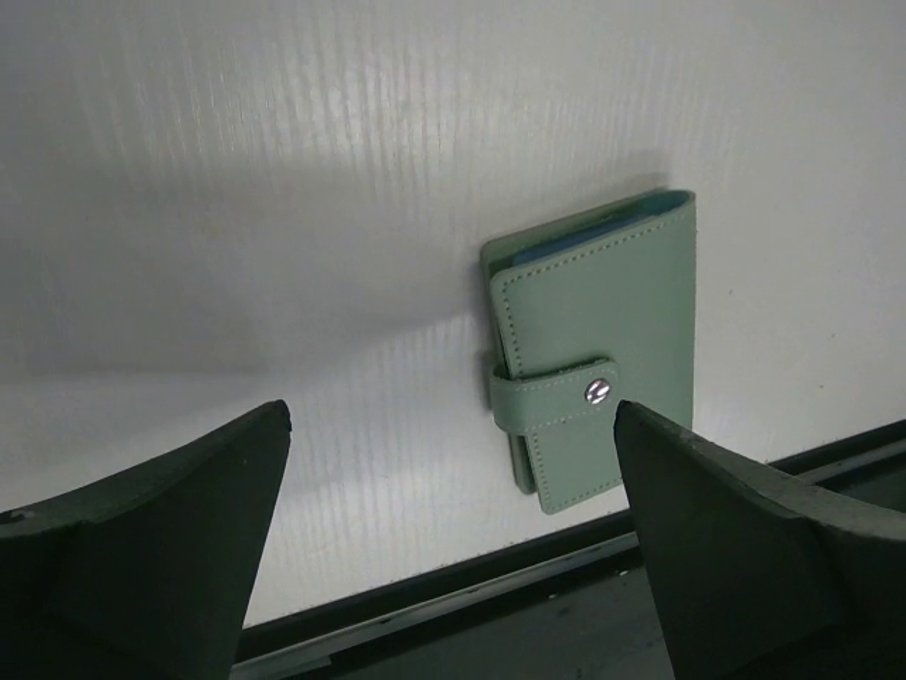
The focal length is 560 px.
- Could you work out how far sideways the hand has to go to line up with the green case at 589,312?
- That's 4 cm right.
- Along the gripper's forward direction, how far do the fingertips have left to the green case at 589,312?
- 4 cm in the pointing direction.
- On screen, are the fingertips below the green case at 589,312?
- Yes.
